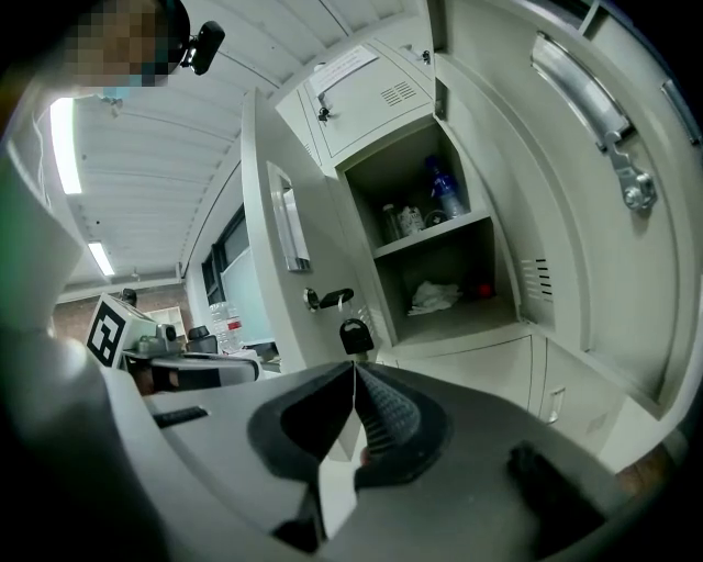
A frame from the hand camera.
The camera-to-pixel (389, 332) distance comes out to 13 in.
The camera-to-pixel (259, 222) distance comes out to 5 in.
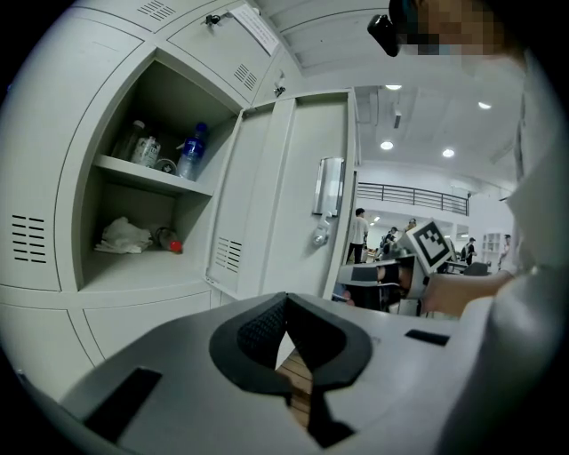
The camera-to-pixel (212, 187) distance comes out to 12 in.
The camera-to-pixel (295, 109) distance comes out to 9 in.
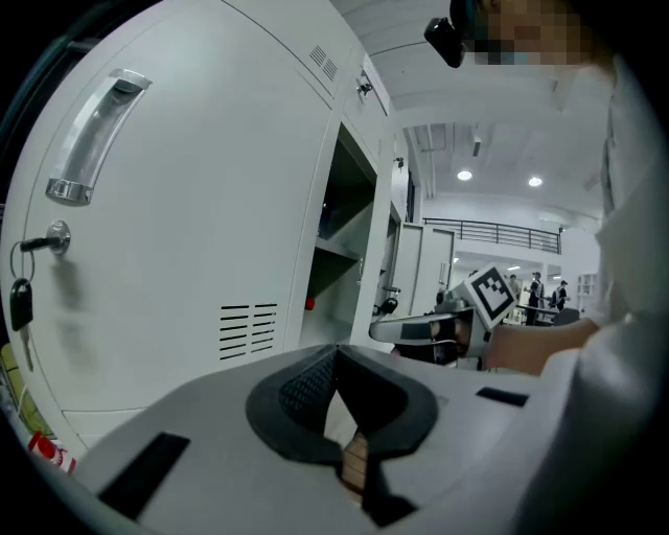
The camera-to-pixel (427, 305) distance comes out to 25 in.
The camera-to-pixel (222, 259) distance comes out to 5 in.
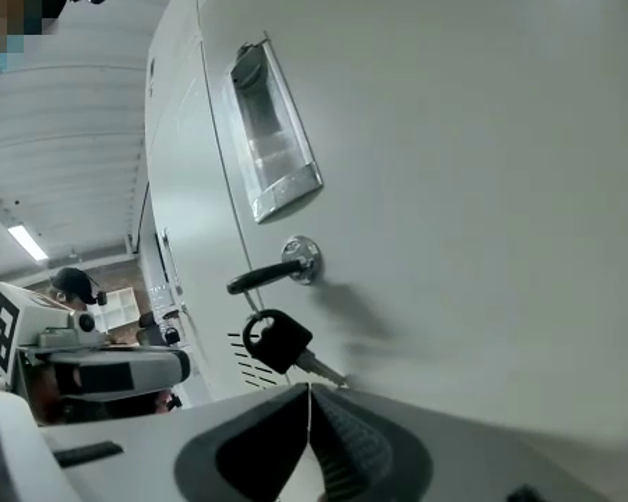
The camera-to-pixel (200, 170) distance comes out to 7 in.
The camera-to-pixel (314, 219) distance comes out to 4 in.
